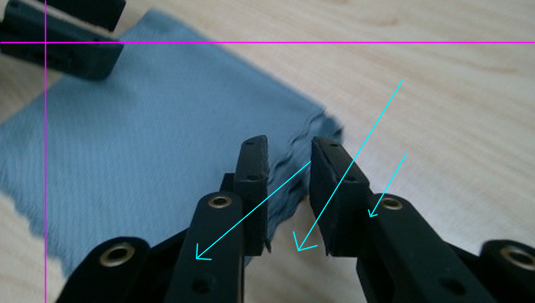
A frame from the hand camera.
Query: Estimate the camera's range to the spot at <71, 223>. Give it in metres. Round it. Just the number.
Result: 0.12
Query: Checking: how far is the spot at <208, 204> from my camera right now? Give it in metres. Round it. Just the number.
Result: 0.07
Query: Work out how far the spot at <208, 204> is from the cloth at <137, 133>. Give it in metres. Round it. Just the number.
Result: 0.09
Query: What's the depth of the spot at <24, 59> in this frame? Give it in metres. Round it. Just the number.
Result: 0.11
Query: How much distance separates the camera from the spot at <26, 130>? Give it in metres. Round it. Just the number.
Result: 0.14
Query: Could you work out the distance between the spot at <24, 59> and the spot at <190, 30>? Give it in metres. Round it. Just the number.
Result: 0.08
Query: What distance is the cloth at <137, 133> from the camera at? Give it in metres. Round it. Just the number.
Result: 0.13
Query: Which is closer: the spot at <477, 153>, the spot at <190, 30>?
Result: spot at <477, 153>
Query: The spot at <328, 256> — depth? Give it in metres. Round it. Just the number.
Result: 0.11
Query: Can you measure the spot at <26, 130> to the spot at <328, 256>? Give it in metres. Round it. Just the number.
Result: 0.16
